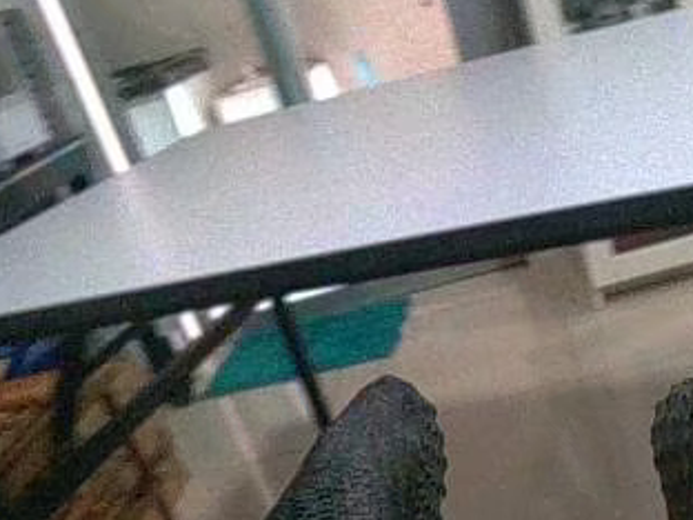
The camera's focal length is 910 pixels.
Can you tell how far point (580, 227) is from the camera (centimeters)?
The camera is 49.5 cm from point (580, 227).

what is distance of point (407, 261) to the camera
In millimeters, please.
Around 545 mm.

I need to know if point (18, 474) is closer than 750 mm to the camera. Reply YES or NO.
NO

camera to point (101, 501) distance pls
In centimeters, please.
Somewhere near 120.9 cm.

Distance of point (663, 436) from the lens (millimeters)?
97 mm from the camera.

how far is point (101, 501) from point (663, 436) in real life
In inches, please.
Estimated: 47.4 in.

